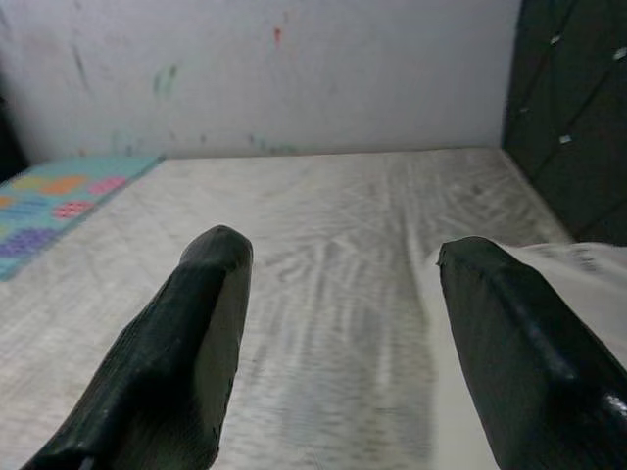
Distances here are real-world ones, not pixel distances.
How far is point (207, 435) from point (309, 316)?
659mm

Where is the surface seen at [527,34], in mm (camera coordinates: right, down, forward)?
(555, -511, 1034)

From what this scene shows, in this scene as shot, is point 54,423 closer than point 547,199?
Yes

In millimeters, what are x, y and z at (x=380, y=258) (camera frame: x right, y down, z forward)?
(142, 58, 844)

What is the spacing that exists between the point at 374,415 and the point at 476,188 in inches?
28.25

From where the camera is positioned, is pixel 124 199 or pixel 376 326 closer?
pixel 376 326

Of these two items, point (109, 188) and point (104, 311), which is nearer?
point (104, 311)

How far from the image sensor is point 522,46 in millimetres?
1068

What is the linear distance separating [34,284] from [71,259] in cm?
9.6

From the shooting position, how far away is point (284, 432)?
21.02 inches

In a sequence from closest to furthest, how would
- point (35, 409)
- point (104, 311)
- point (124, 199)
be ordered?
point (35, 409)
point (104, 311)
point (124, 199)

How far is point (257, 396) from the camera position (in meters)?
0.585

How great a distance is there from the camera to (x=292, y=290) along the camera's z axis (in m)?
0.785

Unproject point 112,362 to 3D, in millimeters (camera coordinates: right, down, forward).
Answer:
(-30, 20, 60)

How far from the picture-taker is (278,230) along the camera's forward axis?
98.0 centimetres

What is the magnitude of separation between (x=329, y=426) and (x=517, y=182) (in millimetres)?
830

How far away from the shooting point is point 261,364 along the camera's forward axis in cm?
63.5

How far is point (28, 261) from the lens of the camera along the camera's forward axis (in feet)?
3.227

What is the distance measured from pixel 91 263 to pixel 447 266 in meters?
1.011

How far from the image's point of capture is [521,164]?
1.094 metres

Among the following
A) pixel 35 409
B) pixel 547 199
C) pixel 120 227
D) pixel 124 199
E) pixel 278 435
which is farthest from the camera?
pixel 124 199

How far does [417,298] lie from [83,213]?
0.994 meters

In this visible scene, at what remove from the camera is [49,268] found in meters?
0.946
